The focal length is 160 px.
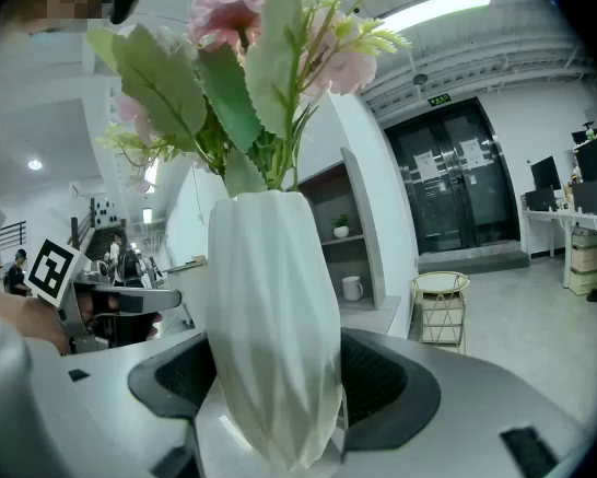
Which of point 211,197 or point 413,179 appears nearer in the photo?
point 211,197

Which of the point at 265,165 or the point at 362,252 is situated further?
the point at 362,252

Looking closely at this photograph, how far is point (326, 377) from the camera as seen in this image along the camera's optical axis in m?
0.07

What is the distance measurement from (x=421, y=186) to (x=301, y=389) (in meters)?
3.73

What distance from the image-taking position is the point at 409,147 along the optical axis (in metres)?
2.73

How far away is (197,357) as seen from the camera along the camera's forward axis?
0.07 metres

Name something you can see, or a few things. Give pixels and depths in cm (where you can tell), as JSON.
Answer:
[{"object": "white ribbed vase", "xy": [273, 314], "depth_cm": 7.0}, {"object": "blooms", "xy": [247, 41]}]

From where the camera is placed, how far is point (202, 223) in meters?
1.96

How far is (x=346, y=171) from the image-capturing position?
695mm

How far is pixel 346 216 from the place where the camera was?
2.265 feet

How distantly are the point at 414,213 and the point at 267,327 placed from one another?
367.3cm

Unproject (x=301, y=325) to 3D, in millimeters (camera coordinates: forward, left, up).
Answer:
(73, -2, -41)

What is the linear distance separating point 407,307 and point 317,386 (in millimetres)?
1739

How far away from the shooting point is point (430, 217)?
2.73 meters

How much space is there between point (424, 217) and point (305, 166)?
3040 millimetres

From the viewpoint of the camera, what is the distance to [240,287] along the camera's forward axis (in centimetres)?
7.2

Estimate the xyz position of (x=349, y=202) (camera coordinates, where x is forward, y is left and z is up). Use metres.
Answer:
(0.751, -0.235, 0.167)

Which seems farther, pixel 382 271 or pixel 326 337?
pixel 382 271
